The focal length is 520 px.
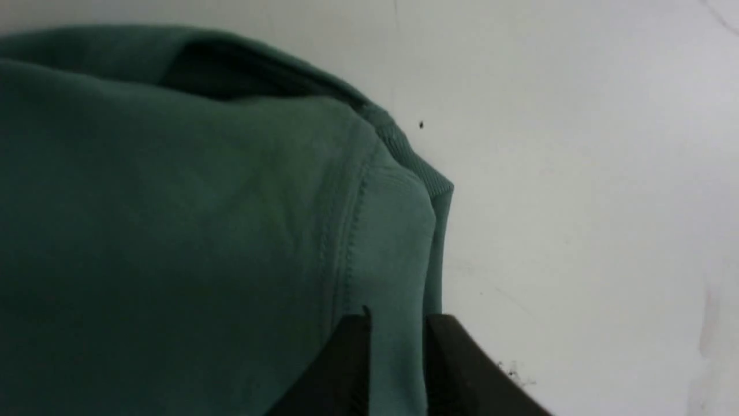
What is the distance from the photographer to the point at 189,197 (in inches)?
5.71

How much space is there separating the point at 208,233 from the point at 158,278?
2.1 cm

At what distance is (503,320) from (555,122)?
0.221 feet

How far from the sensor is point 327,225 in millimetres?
139

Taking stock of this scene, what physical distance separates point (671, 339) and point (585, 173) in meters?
0.065

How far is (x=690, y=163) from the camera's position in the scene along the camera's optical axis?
0.158 m

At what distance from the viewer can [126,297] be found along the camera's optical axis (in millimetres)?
155

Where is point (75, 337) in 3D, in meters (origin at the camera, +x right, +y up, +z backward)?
(-0.093, -0.037, -0.161)

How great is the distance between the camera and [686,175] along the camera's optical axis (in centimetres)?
15.9

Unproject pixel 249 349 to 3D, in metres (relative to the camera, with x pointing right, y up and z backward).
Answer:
(-0.040, -0.040, -0.159)

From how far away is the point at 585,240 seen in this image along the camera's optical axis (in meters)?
0.167

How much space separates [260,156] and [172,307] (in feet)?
0.182

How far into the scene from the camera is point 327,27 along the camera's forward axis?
0.154 metres

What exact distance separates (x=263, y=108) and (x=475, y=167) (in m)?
0.067

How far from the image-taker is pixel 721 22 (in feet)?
0.476

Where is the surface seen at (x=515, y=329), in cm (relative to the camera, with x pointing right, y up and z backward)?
(4.6, -3.8, -17.8)

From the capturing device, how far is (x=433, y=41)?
153 millimetres
